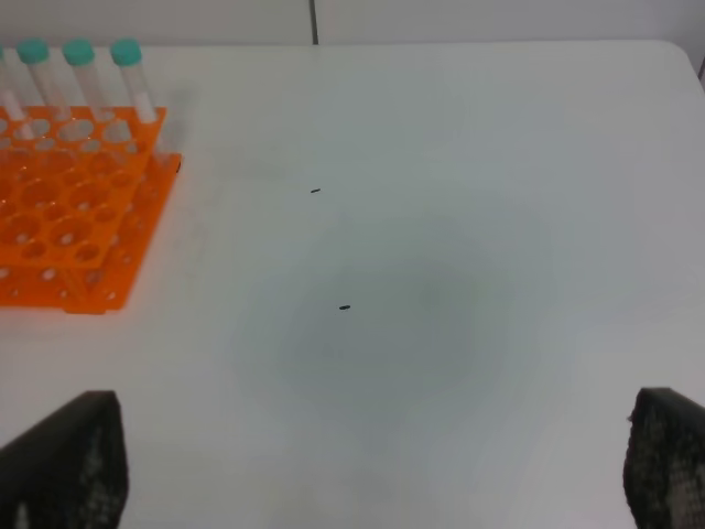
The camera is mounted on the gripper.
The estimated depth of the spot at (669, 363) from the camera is 17.2 in.
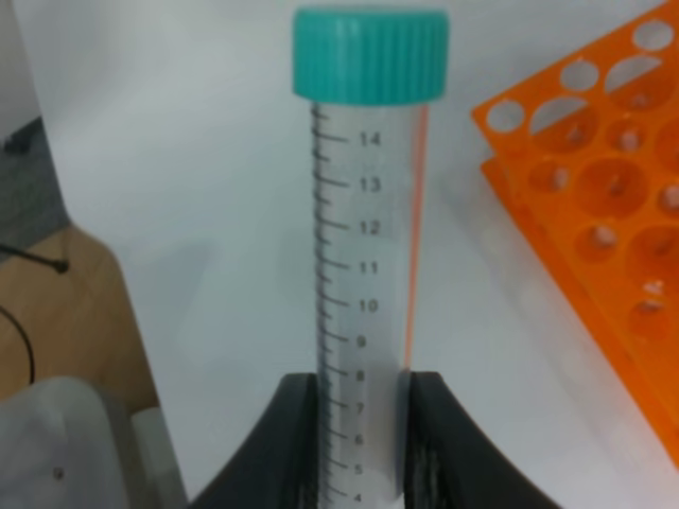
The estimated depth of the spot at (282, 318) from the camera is 13.7 in.
